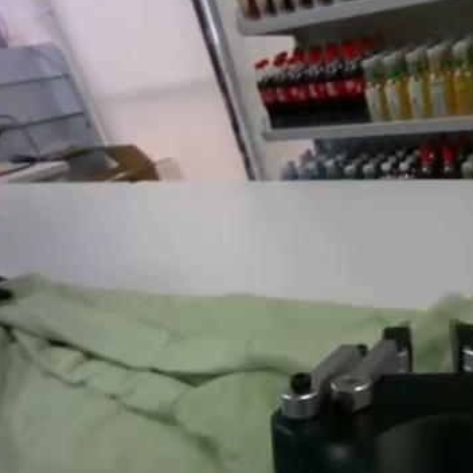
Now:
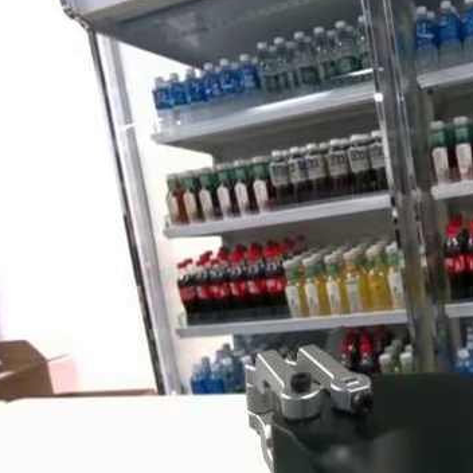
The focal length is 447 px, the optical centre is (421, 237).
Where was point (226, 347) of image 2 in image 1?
[308, 153]
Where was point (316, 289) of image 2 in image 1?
[397, 91]
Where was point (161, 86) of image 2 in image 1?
out of view
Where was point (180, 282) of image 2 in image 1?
[260, 84]
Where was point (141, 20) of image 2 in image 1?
out of view
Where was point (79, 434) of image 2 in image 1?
[196, 210]
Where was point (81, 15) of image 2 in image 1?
out of view
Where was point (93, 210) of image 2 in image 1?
[163, 10]
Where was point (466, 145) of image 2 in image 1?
out of view
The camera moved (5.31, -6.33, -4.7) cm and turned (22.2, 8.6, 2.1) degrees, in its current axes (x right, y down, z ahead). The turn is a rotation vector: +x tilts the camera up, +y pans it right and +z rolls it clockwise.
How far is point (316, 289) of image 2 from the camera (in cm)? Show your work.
Same point in image 1: (397, 91)
Lens distortion: small
With the camera's turn undone = (397, 91) rotated by (-22.2, -8.6, -2.1) degrees = (329, 271)
Shift in y = 271 - 289 = -18 px
Pixels from centre = 271 - 237 = 34 px
Depth = (focal length × move down - pixels from centre × move ahead) / shift = (447 × (-6.33) - 34 × (-4.7)) / (-18) = (-2829.51 - (-159.8)) / (-18) = -2669.71 / (-18) = 148.3 cm
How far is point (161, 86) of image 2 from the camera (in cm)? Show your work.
Same point in image 1: out of view, so can't triangulate
Depth by eye ≈ 156.8 cm
